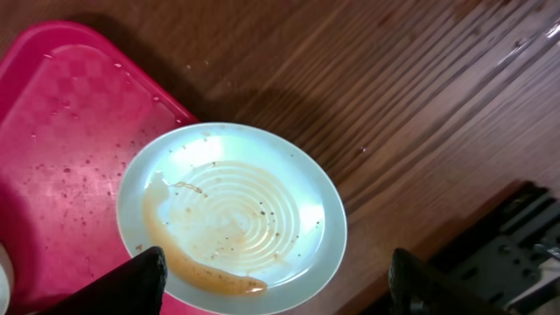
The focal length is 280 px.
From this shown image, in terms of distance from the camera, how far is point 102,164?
9.44 inches

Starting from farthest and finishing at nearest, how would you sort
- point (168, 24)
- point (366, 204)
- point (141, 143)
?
point (366, 204) → point (141, 143) → point (168, 24)

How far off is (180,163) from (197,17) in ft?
0.366

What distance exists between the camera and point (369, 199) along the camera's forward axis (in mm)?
254

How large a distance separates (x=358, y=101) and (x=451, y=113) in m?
0.079

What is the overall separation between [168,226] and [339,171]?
6.33 inches

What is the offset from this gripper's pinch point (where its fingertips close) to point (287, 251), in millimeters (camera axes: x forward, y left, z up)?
(163, -9, -52)

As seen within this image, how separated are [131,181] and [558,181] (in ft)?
1.209

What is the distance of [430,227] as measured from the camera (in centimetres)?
26.4

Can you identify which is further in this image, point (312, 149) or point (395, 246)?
point (395, 246)

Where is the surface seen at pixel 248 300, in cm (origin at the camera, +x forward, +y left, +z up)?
(27.7, 2.8, -14.1)

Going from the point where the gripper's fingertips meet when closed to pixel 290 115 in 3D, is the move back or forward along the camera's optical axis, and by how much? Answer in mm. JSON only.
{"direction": "forward", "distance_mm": 136}

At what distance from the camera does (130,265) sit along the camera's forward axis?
7.6cm

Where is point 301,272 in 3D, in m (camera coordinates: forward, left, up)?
(0.259, -0.022, -0.106)

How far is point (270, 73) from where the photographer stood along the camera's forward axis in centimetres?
22.1

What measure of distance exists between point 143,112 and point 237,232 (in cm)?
13.0

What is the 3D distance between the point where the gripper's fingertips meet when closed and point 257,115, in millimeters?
153

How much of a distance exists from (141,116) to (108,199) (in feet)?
0.272

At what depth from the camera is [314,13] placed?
0.209m

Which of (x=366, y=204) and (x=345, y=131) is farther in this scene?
(x=366, y=204)

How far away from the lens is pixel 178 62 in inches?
8.57

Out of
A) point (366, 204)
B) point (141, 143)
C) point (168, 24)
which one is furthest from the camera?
point (366, 204)

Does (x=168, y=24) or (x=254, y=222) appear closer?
(x=168, y=24)

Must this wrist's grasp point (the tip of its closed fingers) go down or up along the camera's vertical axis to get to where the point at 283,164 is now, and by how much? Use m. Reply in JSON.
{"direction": "up", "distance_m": 0.029}

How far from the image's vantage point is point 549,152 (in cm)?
24.4

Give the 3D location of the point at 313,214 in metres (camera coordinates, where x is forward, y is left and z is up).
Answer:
(0.239, -0.031, -0.049)

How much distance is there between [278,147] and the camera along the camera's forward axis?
214 millimetres
